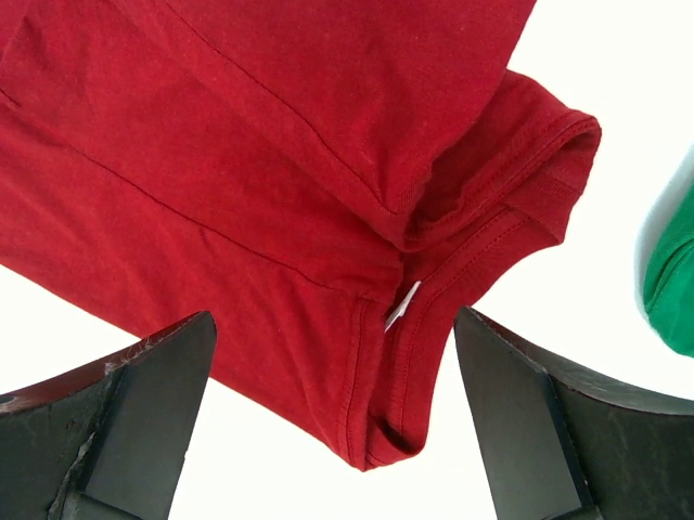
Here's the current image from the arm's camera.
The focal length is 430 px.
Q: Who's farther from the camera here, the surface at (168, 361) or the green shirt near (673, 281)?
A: green shirt near (673, 281)
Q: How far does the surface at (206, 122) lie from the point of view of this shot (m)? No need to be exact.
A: 0.21
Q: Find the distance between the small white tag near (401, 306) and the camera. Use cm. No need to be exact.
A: 22
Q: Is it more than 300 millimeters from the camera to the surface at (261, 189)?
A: No
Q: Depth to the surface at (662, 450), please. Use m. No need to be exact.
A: 0.05
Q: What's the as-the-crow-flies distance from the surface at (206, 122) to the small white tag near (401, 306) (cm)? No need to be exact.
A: 14
